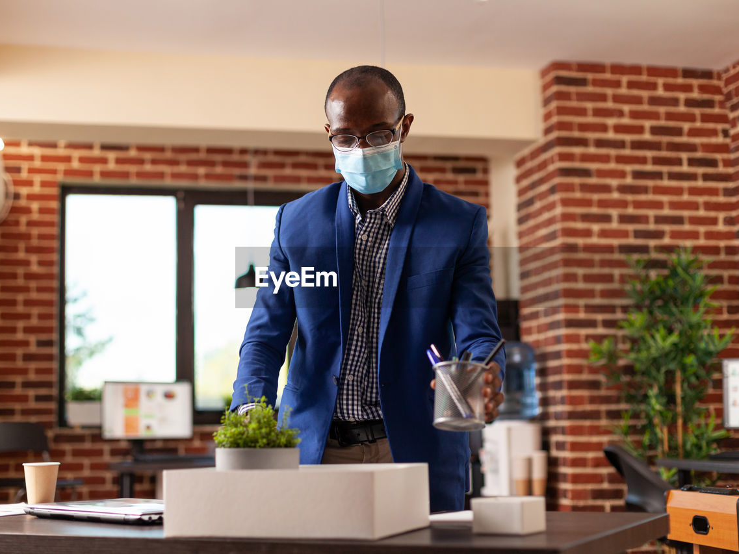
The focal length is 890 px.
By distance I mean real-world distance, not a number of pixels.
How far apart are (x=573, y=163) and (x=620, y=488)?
179 centimetres

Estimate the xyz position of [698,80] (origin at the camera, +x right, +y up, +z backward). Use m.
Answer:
(1.90, 1.13, -5.15)

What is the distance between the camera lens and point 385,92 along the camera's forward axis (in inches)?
61.1

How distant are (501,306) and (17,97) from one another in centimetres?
297

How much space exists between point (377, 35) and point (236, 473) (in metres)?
3.75

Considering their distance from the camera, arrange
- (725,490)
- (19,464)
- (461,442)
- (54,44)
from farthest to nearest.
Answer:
1. (19,464)
2. (54,44)
3. (725,490)
4. (461,442)

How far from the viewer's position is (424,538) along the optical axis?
1.08 metres

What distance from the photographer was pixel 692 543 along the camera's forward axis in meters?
3.46

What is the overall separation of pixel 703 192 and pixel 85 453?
4.14 meters

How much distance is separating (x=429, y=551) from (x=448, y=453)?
1.89 ft

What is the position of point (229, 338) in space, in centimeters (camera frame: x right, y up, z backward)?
(-97, -43, -614)

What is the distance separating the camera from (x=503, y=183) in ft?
19.8

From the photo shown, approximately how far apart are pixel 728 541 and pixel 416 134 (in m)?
2.63

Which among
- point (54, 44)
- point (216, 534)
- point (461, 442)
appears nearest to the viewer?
point (216, 534)

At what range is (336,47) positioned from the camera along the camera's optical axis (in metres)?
4.69

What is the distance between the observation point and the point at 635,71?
5075 millimetres

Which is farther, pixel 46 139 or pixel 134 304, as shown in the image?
pixel 134 304

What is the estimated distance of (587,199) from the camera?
4.94 metres

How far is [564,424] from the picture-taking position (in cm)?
479

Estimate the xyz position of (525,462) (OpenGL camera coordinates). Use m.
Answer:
(0.87, -1.03, -4.94)

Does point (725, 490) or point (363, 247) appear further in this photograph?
point (725, 490)

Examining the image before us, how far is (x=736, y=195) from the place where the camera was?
5.06 meters
